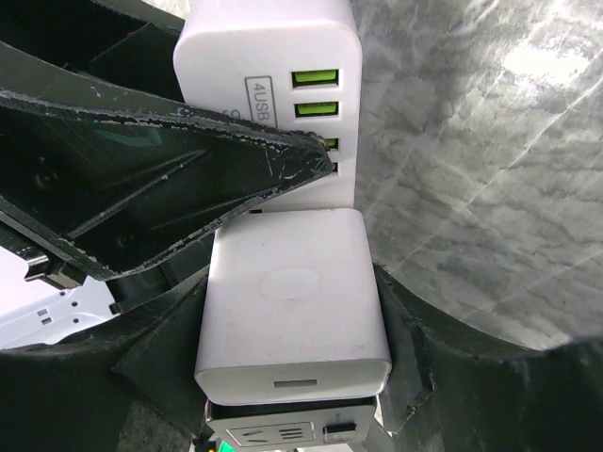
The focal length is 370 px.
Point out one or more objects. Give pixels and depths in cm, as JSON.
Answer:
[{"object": "white square plastic plug", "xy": [293, 273], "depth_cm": 11.4}, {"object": "white plastic USB socket strip", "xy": [268, 57], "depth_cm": 9.1}]

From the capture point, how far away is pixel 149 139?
10.0 cm

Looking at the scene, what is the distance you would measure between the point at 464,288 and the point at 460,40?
95 millimetres

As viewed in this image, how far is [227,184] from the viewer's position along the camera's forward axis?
114mm

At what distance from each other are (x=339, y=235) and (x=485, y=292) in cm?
6.6

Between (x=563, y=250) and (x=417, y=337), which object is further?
(x=563, y=250)

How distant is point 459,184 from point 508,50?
0.046 meters

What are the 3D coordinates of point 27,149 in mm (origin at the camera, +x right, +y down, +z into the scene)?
(-76, -20, 99)

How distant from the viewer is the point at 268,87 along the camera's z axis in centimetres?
9.6

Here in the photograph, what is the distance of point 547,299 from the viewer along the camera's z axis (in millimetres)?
122

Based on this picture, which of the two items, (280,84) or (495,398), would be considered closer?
(495,398)

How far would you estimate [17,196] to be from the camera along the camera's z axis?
97mm

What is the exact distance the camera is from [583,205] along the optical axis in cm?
10.0

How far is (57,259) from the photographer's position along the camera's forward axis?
11.8cm

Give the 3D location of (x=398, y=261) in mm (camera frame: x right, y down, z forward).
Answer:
(44, 18, 182)

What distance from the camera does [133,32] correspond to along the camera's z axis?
0.117 metres

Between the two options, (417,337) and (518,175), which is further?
(518,175)

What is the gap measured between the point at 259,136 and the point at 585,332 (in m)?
0.118
